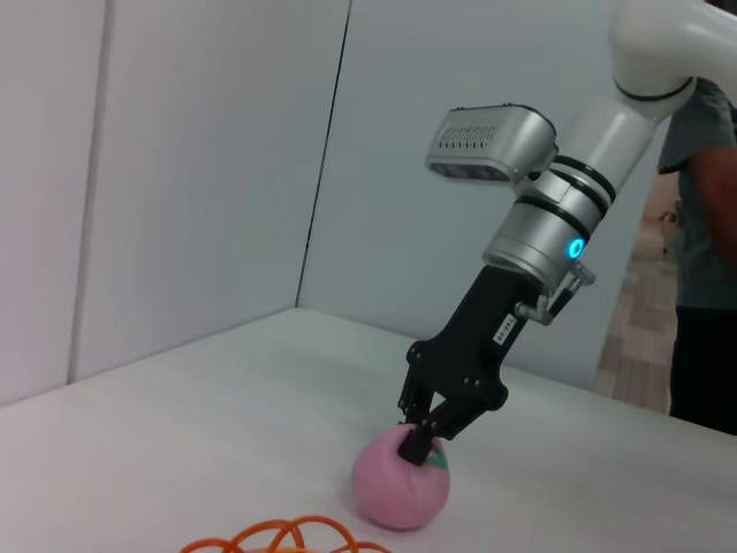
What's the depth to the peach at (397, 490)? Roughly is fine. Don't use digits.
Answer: forty-two centimetres
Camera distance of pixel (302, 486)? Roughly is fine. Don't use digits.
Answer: forty-seven centimetres
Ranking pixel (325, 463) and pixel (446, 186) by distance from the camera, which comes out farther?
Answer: pixel (446, 186)
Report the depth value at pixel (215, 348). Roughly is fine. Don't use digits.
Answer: sixty-nine centimetres
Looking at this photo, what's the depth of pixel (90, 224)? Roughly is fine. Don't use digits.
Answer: fifty-two centimetres
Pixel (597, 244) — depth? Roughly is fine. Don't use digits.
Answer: seventy-five centimetres
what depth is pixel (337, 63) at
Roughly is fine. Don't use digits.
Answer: eighty centimetres
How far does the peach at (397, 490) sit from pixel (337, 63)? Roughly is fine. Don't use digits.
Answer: fifty-three centimetres
